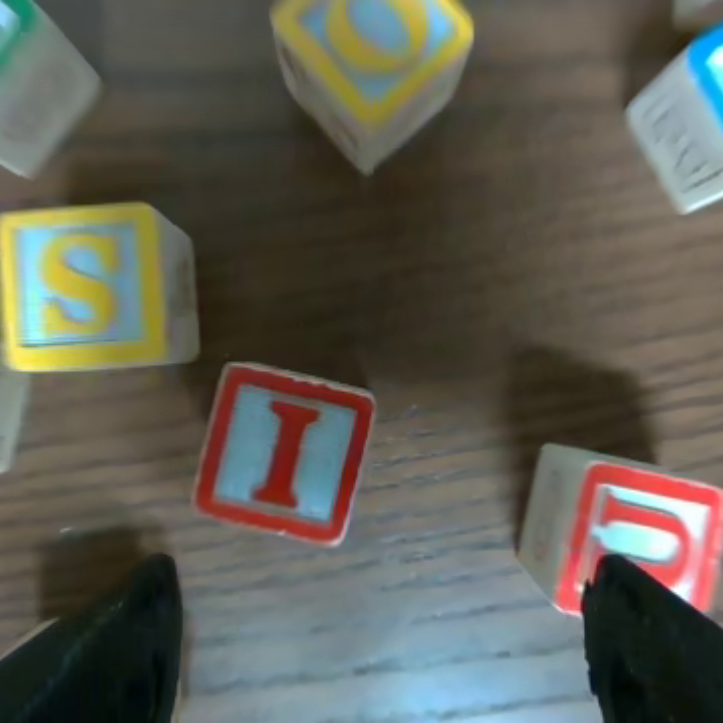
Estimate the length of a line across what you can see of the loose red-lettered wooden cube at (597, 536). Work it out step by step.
Actual span ≈ 3.8 cm
Edge pixels: (530, 521), (719, 564)
Span in pixels = √((719 − 530)² + (564 − 521)²) = 194 px
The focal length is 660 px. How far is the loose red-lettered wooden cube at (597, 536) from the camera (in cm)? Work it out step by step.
Distance = focal length × actual span ÷ span in pixels = 660 × 3.8 ÷ 194 = 12.9 cm
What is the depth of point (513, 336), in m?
0.155
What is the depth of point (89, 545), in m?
0.150
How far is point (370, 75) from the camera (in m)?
0.125
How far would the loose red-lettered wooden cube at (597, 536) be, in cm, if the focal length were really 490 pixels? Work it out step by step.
Distance = focal length × actual span ÷ span in pixels = 490 × 3.8 ÷ 194 = 9.6 cm
